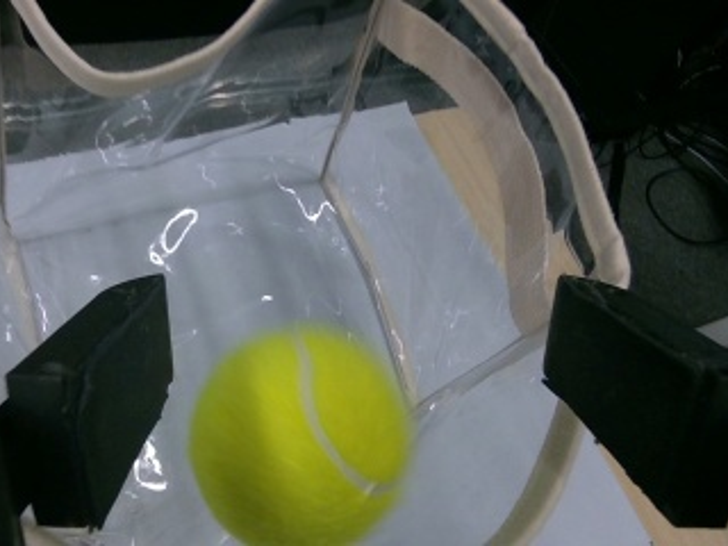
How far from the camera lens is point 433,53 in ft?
0.84

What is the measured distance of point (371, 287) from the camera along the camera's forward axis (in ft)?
1.25

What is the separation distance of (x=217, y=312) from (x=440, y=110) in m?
0.30

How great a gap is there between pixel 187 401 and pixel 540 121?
0.25 m

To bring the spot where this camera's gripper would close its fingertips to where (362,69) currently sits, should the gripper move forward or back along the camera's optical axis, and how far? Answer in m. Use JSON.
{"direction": "forward", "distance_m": 0.189}

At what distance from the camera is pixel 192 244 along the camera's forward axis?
355 mm

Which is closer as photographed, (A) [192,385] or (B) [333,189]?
(A) [192,385]

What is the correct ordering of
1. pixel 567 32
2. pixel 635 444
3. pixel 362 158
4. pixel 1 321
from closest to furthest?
pixel 635 444 < pixel 1 321 < pixel 362 158 < pixel 567 32

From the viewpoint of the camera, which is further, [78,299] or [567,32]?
[567,32]

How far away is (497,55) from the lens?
0.747ft

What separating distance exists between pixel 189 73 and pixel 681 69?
170.3cm

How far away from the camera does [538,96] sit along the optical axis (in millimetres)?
208

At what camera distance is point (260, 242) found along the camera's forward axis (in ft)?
1.22

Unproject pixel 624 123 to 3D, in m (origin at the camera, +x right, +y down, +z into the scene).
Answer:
(0.762, -0.439, 1.525)

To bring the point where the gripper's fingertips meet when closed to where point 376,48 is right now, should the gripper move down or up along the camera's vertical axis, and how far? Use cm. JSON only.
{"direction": "up", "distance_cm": 13.4}

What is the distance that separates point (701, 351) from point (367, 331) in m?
0.30

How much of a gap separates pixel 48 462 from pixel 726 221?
183.0 centimetres

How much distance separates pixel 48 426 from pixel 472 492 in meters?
0.32

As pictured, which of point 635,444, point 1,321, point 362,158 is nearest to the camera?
point 635,444

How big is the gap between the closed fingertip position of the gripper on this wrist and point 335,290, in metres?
0.26

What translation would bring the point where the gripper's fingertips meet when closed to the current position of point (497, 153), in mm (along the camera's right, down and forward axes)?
(66, -64, 134)

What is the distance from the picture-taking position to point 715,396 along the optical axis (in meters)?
0.07

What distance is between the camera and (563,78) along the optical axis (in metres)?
1.52

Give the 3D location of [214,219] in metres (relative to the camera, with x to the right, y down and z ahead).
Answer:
(-0.114, -0.041, 0.369)

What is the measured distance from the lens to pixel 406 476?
0.32 metres

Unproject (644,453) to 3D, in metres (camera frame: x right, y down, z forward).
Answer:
(0.041, 0.027, 0.076)

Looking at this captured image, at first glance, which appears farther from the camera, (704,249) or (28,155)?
(704,249)
